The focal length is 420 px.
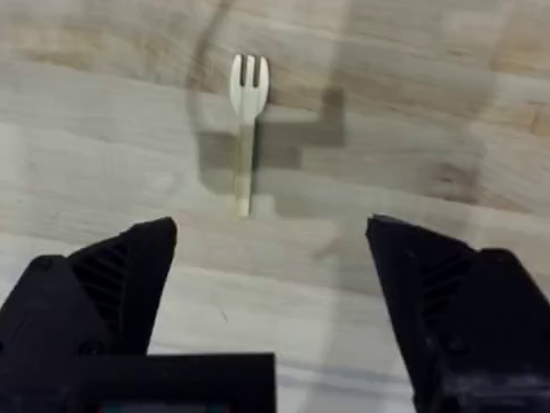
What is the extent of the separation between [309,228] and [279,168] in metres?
0.05

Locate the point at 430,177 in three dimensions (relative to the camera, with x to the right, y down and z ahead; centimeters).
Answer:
(10.9, -2.1, 29.7)

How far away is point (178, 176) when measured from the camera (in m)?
0.30

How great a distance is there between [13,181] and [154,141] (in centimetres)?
11.6

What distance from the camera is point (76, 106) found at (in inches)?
11.23

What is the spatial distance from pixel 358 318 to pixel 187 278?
145 millimetres

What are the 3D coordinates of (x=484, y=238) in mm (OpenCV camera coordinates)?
(156, 23, 315)

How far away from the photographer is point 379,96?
0.28 meters

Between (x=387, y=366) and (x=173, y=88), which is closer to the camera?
(x=173, y=88)

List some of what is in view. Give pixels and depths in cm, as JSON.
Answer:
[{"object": "fork", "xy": [245, 115], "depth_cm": 27.9}]

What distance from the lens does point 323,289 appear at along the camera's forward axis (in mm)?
340

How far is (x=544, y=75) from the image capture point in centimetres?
26.7

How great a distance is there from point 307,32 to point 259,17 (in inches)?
1.23

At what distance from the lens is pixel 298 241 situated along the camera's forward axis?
1.058 ft

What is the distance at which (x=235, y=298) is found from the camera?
0.35 metres

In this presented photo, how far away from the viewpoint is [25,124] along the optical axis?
292 mm

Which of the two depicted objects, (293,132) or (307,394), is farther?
(307,394)

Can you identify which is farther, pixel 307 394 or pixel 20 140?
pixel 307 394
